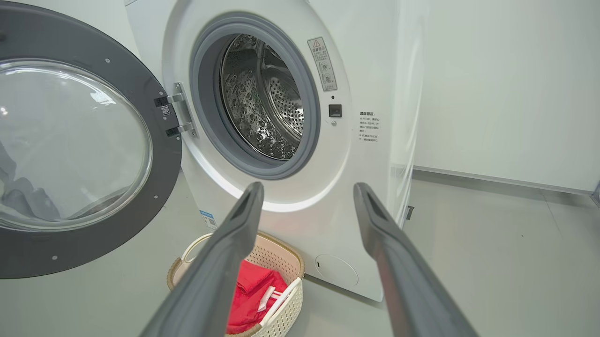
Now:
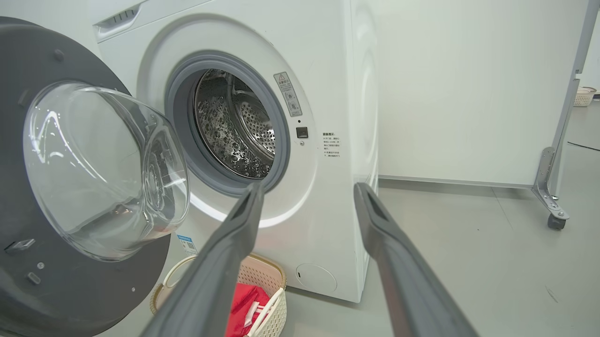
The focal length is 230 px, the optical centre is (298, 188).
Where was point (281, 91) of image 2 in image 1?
[314, 61]
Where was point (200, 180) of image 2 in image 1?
[223, 157]
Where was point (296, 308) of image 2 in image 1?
[312, 298]
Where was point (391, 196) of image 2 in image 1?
[426, 190]
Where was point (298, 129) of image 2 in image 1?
[331, 106]
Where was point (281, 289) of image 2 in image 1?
[298, 279]
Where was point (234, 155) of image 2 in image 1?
[260, 133]
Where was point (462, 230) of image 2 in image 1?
[503, 234]
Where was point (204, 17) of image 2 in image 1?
out of view
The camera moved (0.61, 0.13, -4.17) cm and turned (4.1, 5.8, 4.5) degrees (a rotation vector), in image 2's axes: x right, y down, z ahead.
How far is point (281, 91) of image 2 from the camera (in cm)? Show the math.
Same point in image 1: (314, 61)
Lens distortion: small
With the camera's turn undone = (314, 61) rotated by (-4.1, -5.8, -4.5) degrees = (282, 82)
Shift in y = 82 - 91 = -9 px, too small to triangulate
Estimated depth: about 41.3 cm
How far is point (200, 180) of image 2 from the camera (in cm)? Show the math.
Same point in image 1: (223, 157)
Lens distortion: small
With the camera's turn undone = (223, 157) rotated by (-4.1, -5.8, -4.5) degrees = (195, 180)
Shift in x = 195 - 200 = -5 px, too small to triangulate
Estimated depth: about 59.4 cm
